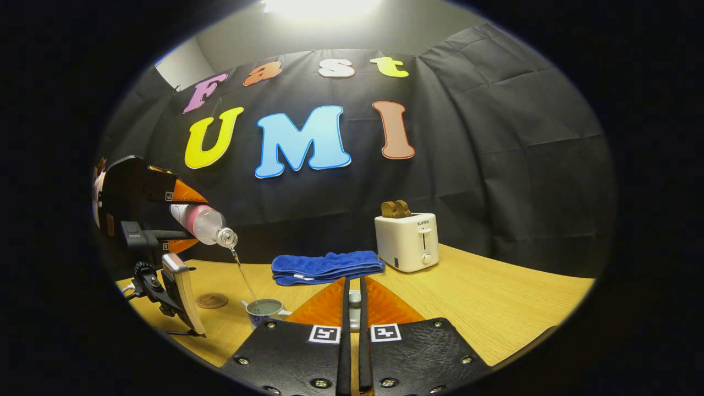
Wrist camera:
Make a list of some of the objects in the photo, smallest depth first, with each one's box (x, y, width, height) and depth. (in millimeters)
white toaster: [375, 213, 64, 59], 409 mm
blue towel: [271, 251, 115, 34], 446 mm
blue letter M: [255, 106, 96, 72], 659 mm
brown letter I: [372, 101, 43, 58], 697 mm

